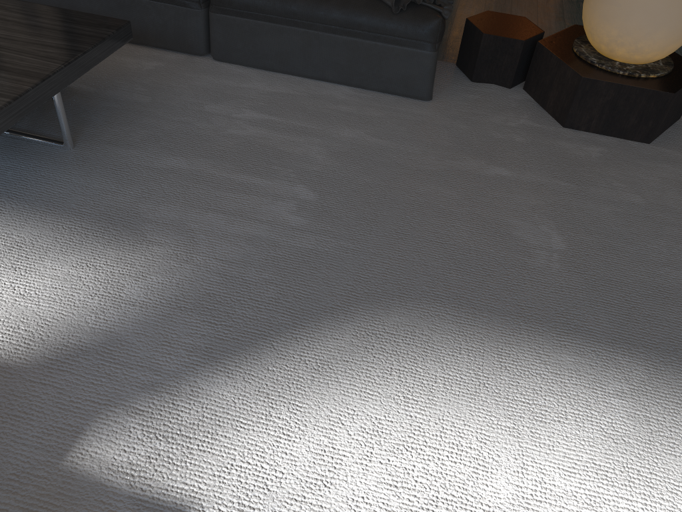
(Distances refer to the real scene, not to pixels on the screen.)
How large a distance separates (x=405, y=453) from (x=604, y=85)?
5.89ft

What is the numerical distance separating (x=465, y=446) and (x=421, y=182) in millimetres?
1048

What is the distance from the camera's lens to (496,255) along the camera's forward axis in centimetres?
186

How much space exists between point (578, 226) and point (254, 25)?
1.59 m

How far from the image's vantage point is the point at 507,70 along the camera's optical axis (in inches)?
107

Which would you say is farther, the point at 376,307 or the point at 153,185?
the point at 153,185

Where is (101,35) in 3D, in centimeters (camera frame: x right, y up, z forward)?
(-85, 78, 209)

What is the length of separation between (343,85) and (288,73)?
26cm

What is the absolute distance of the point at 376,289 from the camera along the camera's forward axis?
171 centimetres

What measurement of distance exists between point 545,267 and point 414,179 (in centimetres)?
57

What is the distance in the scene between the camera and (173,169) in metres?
2.06

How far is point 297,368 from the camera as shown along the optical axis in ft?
4.83

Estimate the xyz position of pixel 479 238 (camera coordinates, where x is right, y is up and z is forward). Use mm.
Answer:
(448, 57, 1916)

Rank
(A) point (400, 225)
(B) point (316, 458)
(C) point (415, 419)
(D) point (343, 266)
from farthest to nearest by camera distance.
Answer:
(A) point (400, 225) > (D) point (343, 266) > (C) point (415, 419) > (B) point (316, 458)

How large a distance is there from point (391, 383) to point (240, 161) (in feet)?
3.45

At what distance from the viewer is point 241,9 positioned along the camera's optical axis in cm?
254

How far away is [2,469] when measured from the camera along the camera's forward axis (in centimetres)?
122

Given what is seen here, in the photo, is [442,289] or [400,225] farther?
[400,225]

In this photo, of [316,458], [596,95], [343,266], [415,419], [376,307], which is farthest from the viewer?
[596,95]

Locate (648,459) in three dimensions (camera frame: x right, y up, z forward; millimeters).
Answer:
(710, -470, 1364)

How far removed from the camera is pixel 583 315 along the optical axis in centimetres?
169

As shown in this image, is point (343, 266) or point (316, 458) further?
point (343, 266)

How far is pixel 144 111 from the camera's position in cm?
233
